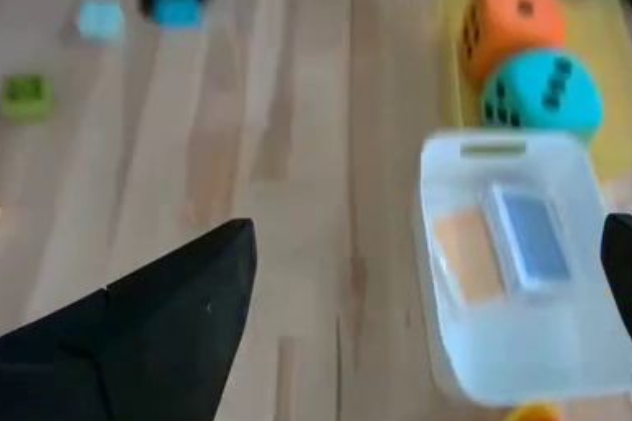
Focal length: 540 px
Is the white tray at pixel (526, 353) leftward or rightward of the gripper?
Right
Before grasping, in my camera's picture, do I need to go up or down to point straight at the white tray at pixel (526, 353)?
Down
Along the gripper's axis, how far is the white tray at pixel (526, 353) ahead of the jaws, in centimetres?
About 24.0 centimeters
